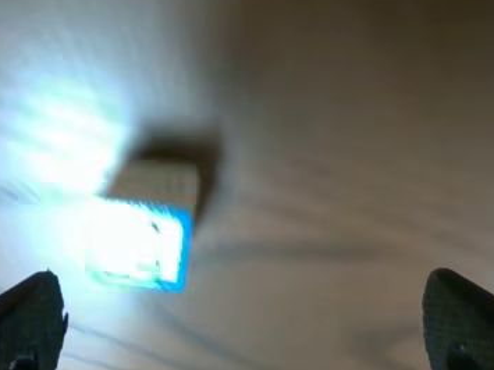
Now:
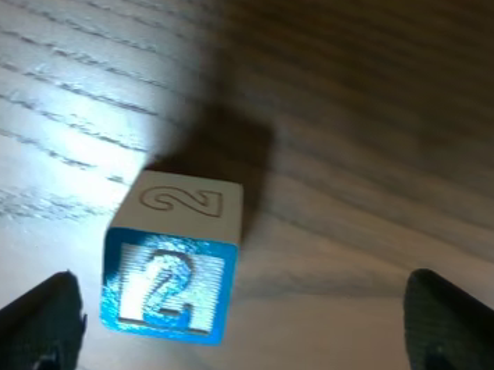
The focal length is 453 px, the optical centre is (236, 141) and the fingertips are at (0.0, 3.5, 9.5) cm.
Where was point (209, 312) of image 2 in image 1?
[174, 267]
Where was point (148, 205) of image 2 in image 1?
[127, 186]
